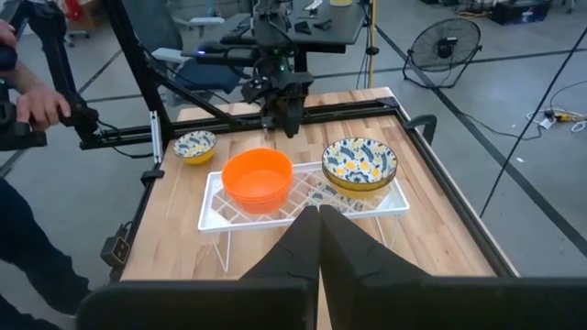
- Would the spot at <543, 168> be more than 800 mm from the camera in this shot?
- yes
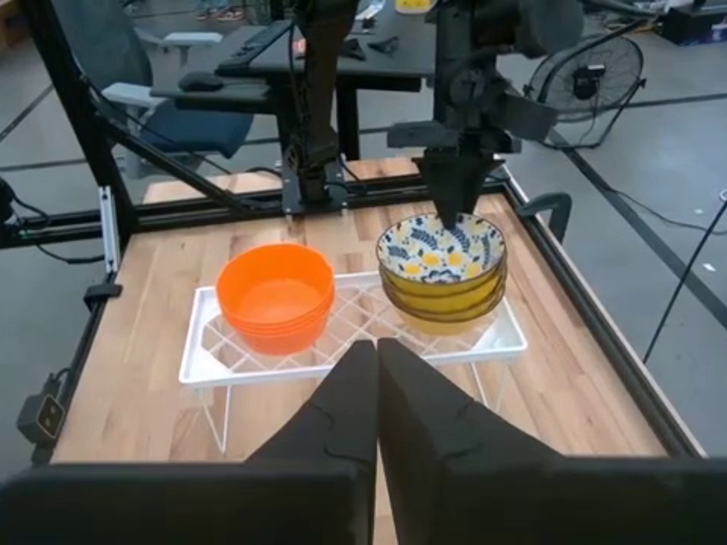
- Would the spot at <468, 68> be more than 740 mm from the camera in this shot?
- no
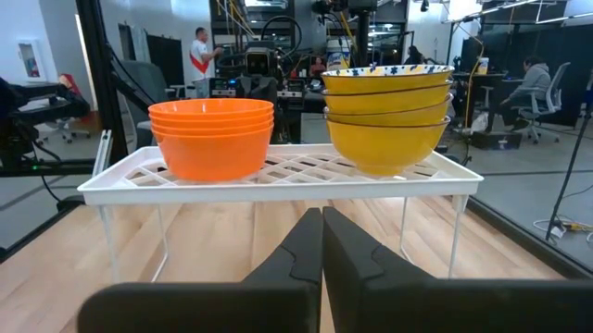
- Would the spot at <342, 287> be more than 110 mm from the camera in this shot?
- no
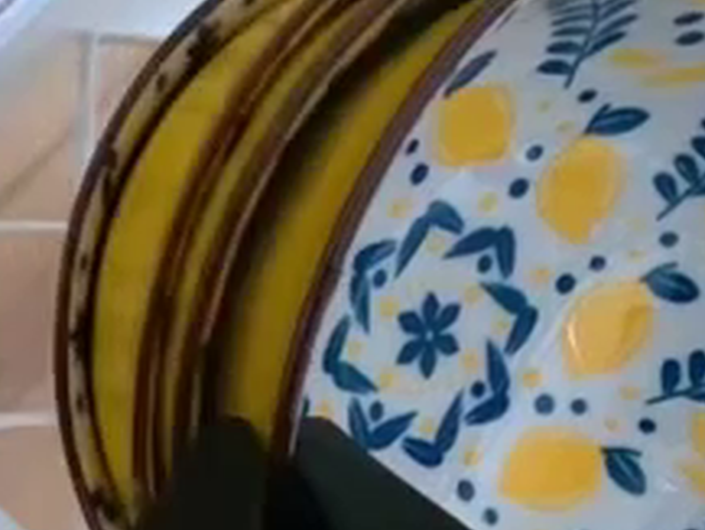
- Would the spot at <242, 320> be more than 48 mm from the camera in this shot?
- yes
